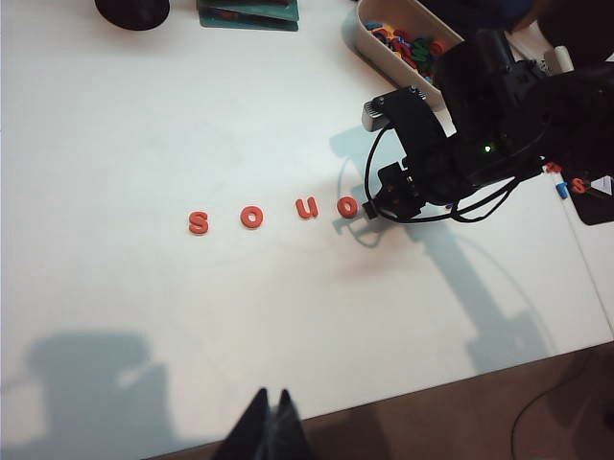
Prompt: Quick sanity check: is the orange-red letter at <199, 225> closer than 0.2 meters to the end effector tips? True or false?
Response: False.

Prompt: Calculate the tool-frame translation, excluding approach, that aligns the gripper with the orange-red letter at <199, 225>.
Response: Left: 0.116 meters, down: 0.138 meters.

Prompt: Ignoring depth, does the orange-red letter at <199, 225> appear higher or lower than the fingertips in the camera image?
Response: Higher.

